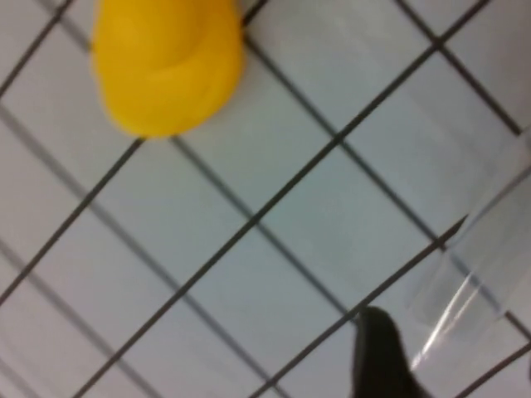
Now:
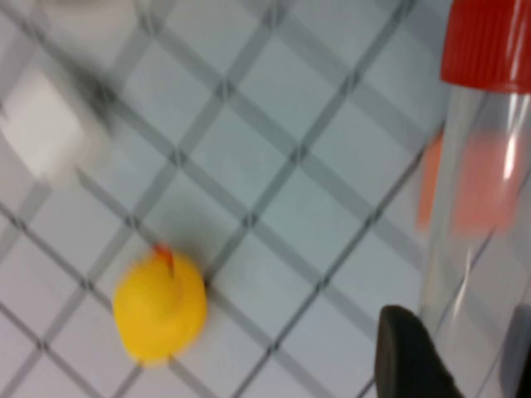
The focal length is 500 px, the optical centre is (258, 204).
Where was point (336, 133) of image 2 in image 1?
out of view
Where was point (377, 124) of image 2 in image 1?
out of view
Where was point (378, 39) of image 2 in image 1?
out of view
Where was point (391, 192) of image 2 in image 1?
out of view
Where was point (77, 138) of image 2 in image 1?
out of view
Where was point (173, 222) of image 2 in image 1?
out of view
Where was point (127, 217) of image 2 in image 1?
out of view
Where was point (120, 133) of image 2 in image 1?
out of view
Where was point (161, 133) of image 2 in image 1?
out of view
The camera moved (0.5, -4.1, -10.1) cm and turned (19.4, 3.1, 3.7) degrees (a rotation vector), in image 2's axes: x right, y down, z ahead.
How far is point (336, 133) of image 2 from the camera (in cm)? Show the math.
Match in image 1: out of view, so can't triangulate
Depth ≈ 27.9 cm
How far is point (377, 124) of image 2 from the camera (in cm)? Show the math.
Match in image 1: out of view, so can't triangulate
Depth ≈ 27.7 cm
